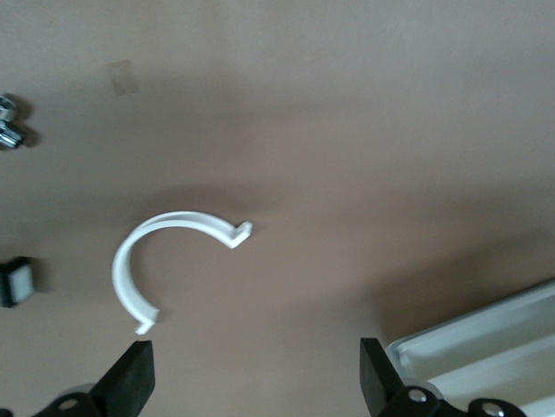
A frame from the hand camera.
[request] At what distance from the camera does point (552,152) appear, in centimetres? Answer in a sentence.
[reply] The distance from the camera to point (552,152) is 38.0 cm.
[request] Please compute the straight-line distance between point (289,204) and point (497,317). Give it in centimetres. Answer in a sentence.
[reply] The direct distance between point (289,204) and point (497,317) works out to 31.5 cm.
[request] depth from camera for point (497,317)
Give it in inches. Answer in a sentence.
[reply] The distance between the lens and point (497,317) is 17.5 in.
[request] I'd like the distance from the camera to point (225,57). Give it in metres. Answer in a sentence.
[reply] Measured from the camera, point (225,57) is 0.328 m away.
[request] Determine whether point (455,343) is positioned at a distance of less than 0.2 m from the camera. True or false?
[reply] False
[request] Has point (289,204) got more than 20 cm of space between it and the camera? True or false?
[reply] True
